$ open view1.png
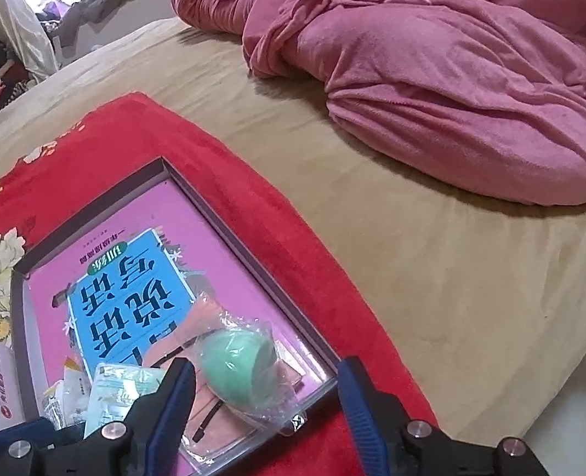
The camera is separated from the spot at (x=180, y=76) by 0.64 m.
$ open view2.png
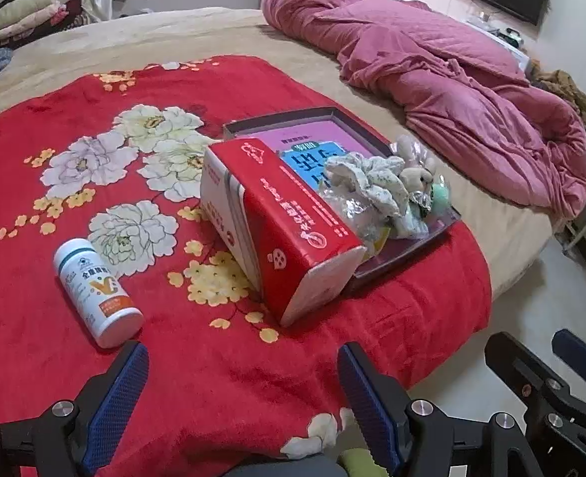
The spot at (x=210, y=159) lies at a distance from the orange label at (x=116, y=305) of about 0.17 m.
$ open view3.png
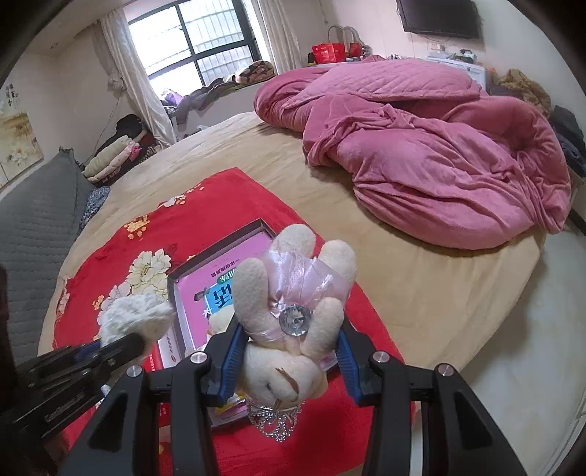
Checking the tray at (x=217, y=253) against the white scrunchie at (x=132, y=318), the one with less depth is the white scrunchie.
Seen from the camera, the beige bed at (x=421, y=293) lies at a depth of 0.29 m.
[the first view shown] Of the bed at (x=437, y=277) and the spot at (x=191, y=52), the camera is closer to the bed at (x=437, y=277).
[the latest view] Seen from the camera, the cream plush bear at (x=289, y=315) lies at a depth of 0.10 m.
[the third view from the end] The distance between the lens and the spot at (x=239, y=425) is 0.18 m.
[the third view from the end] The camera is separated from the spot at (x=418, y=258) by 0.26 m.
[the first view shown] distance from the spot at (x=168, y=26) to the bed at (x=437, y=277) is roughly 1.45 m
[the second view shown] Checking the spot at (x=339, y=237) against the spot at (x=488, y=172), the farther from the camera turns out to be the spot at (x=488, y=172).
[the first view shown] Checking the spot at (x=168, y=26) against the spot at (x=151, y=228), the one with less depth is the spot at (x=151, y=228).
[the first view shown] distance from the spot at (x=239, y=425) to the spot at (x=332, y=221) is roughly 0.19 m
